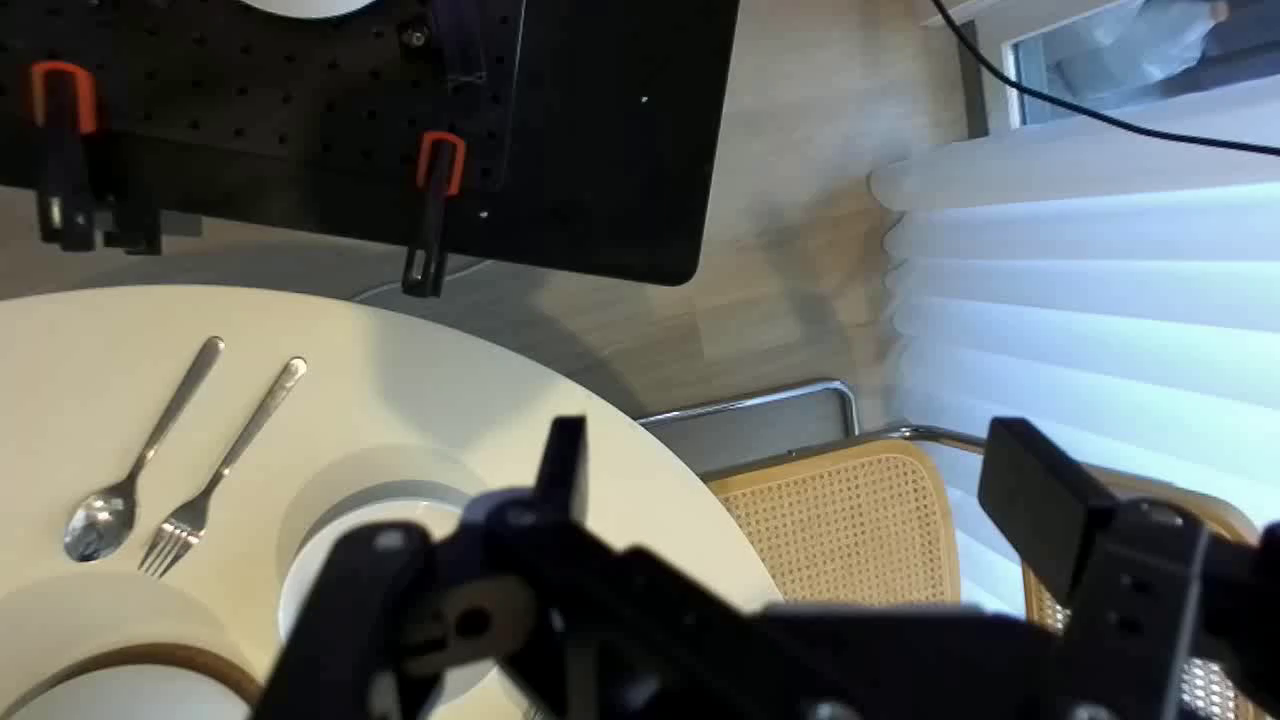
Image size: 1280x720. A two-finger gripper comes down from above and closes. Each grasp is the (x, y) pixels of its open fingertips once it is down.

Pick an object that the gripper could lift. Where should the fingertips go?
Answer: [[20, 179], [133, 149]]

